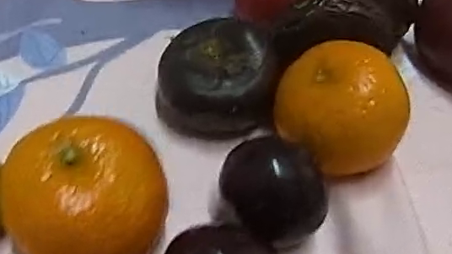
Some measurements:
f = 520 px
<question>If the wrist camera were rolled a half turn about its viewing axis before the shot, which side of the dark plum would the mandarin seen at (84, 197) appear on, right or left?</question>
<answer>right</answer>
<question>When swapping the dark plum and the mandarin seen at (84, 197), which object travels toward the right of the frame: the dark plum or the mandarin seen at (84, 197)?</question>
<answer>the mandarin</answer>
